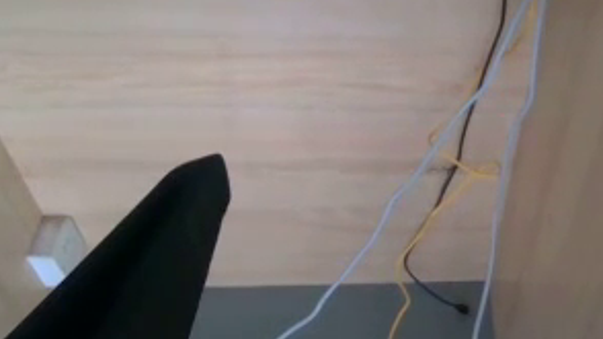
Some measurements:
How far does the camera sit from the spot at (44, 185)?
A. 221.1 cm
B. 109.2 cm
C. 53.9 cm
B
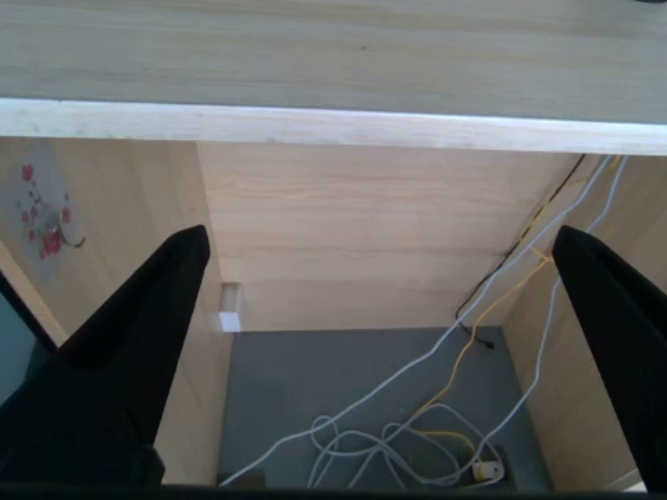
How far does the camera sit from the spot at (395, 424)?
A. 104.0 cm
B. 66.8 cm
A
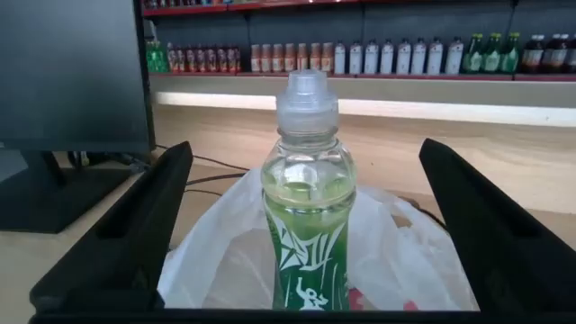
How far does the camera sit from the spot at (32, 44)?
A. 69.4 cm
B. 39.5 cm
B
